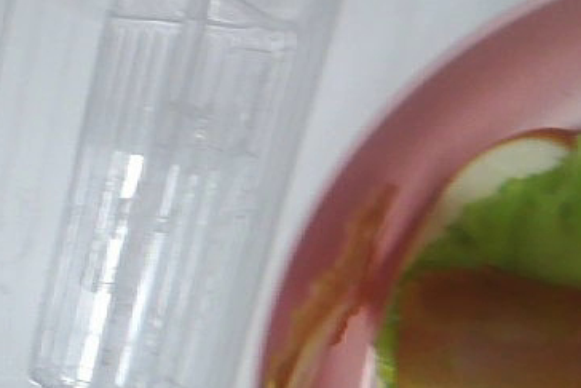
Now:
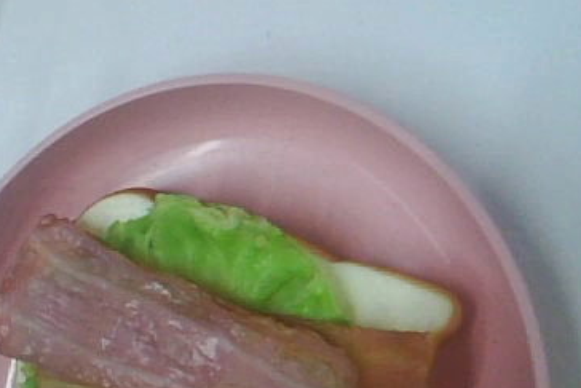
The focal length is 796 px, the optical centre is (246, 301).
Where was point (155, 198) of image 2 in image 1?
[574, 143]
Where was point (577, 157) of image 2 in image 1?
out of view
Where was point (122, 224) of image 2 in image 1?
[517, 182]
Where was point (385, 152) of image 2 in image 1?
out of view
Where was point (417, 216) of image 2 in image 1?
out of view
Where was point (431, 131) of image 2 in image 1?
out of view
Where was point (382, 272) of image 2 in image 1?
out of view
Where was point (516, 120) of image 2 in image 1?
out of view
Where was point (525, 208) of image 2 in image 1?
out of view
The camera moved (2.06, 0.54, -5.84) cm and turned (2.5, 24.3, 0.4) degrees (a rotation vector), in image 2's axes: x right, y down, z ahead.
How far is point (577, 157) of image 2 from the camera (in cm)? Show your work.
In image 1: out of view, so can't triangulate
Estimated depth ~ 23.6 cm
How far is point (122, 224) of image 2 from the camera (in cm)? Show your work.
In image 1: (517, 182)
Lens distortion: small
With the camera's turn undone = (517, 182) rotated by (-2.5, -24.3, -0.4) degrees = (168, 222)
Parallax in x = 168 - 122 = 46 px
Pixels from centre = 168 - 246 = -78 px
Depth = (focal length * move right - pixels from centre * move ahead) / parallax = (796 * 2.06 - (-78) * (-5.84)) / 46 = (1639.76 - 455.52) / 46 = 1184.24 / 46 = 25.7 cm
